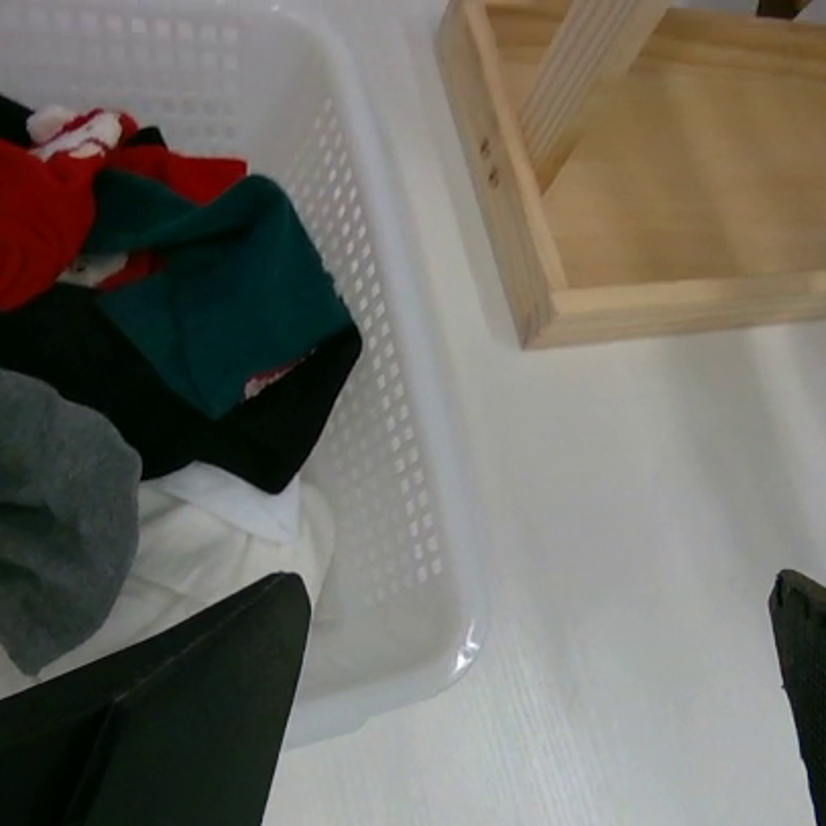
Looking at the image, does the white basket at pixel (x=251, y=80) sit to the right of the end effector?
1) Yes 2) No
2
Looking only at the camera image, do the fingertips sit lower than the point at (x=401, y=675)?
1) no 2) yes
1
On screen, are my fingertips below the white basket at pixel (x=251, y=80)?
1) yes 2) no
1
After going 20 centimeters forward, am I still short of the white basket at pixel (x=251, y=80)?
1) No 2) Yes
2
